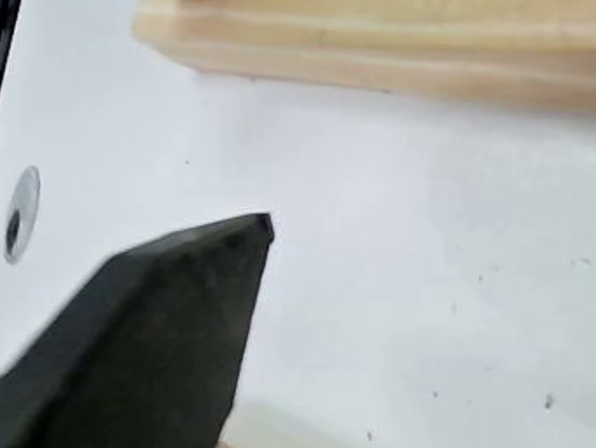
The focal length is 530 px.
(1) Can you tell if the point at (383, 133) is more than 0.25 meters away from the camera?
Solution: no
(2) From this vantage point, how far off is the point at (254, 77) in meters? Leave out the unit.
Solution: 0.20
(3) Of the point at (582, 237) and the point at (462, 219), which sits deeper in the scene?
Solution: point at (462, 219)
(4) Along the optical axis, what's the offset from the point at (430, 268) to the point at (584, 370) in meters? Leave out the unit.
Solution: -0.03
